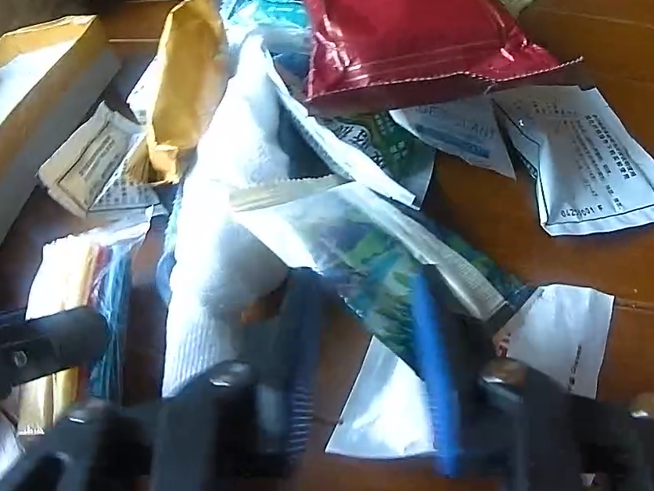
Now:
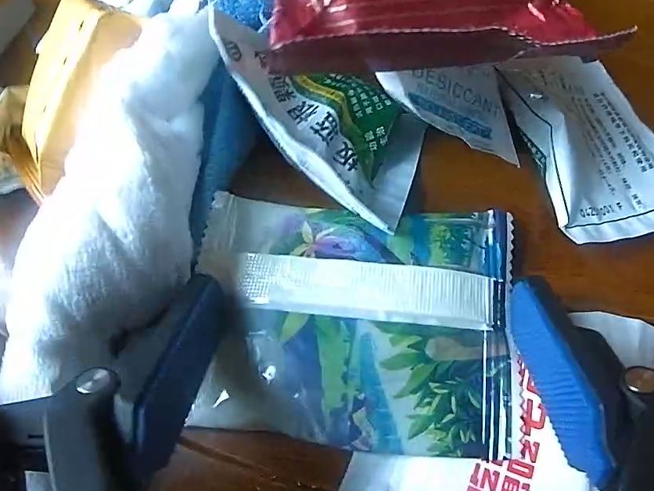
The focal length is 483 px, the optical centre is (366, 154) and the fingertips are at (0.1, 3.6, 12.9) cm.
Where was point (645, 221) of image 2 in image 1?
[623, 219]
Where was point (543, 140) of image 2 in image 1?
[533, 156]
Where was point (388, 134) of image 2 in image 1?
[408, 148]
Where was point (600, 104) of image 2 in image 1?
[591, 124]
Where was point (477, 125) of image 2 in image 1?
[475, 147]
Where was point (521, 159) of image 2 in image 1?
[517, 172]
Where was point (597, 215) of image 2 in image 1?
[577, 215]
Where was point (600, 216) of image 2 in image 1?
[580, 216]
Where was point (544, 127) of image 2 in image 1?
[533, 146]
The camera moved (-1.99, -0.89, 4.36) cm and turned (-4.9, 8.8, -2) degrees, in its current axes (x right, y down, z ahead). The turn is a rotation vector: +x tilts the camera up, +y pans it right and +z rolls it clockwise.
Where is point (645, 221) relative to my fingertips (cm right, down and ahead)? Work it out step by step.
Match in image 1: (623, 219)
Lens distortion: large, but it has little effect on this depth
Corrected for the turn = (623, 219) rotated by (4.9, -8.8, 2) degrees = (531, 181)
Shift in x = 531 − 645 = -114 px
Pixels from centre = 531 − 366 = 165 px
Depth = (focal length × move right − pixels from centre × move ahead) / shift = (483 × (-1.99) − 165 × 4.36) / (-114) = (-961.17 − 719.4) / (-114) = -1680.57 / (-114) = 14.7 cm
Right of the camera ≈ 9.7 cm
Down from the camera ≈ 2.3 cm
From the fingertips = (right, down, depth) − fingertips = (9.7, 2.3, 14.7) − (0.1, 3.6, 12.9) = (9.6, -1.3, 1.8) cm
Between the fingers? no
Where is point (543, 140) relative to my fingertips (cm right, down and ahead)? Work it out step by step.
Match in image 1: (533, 156)
Lens distortion: small
Corrected for the turn = (533, 156) rotated by (4.9, -8.8, 2) degrees = (454, 120)
Shift in x = 454 − 543 = -89 px
Pixels from centre = 454 − 366 = 88 px
Depth = (focal length × move right − pixels from centre × move ahead) / shift = (483 × (-1.99) − 88 × 4.36) / (-89) = (-961.17 − 383.68) / (-89) = -1344.85 / (-89) = 15.1 cm
Right of the camera ≈ 5.8 cm
Down from the camera ≈ -0.5 cm
From the fingertips = (right, down, depth) − fingertips = (5.8, -0.5, 15.1) − (0.1, 3.6, 12.9) = (5.7, -4.1, 2.2) cm
Between the fingers? no
